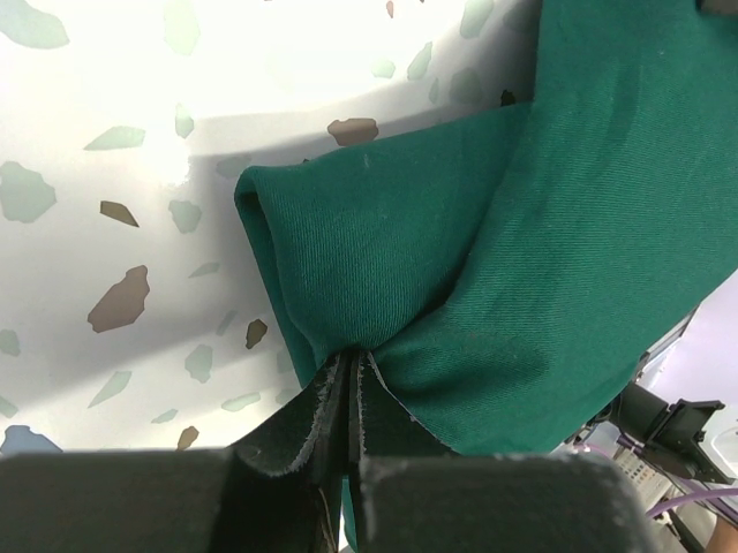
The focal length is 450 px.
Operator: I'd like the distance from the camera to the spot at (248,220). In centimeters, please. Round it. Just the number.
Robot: 13
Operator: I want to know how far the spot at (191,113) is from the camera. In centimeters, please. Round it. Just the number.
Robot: 12
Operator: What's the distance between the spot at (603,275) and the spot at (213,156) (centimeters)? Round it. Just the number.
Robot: 12
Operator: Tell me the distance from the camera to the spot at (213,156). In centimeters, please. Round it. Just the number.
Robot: 12
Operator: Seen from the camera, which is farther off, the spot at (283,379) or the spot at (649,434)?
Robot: spot at (649,434)
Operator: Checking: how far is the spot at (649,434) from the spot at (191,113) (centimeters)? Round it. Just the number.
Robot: 62
